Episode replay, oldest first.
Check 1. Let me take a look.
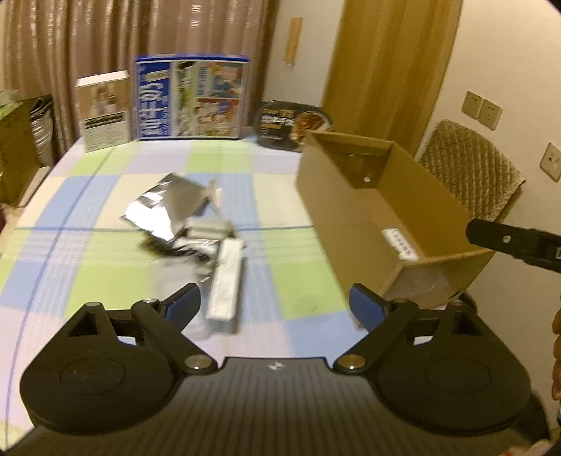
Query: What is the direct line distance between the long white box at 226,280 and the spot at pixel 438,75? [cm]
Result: Roughly 105.5 centimeters.
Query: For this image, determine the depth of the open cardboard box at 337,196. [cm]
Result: 36.0 centimeters from the camera.
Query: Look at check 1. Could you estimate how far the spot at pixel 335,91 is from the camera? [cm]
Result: I'd say 75.1 centimeters.
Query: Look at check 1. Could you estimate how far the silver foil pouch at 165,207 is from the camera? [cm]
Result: The depth is 35.1 centimeters.
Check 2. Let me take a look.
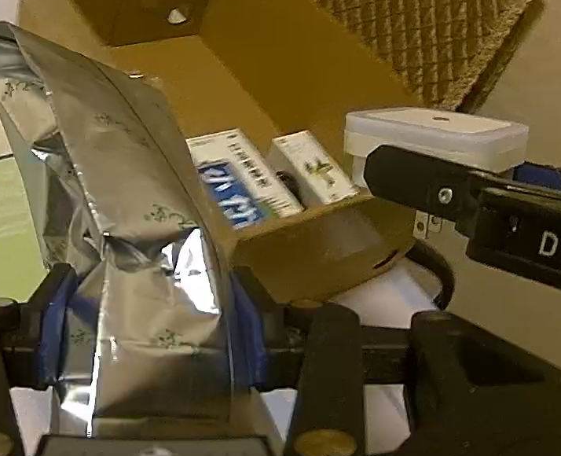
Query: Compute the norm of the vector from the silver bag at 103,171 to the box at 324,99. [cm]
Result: Roughly 40.1 centimeters in a straight line.
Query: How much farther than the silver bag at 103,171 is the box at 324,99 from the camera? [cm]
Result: The box at 324,99 is 38.2 centimeters farther back.
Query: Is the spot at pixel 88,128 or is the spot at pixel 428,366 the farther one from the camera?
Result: The spot at pixel 88,128 is deeper.
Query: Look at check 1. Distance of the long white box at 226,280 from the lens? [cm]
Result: Estimated at 29.8 centimeters.
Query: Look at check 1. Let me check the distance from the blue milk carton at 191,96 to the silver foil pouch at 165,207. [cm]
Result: About 36.5 centimeters.
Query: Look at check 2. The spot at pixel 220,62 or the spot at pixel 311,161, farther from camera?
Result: The spot at pixel 220,62.
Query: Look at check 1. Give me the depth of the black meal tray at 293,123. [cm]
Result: 64.3 centimeters from the camera.
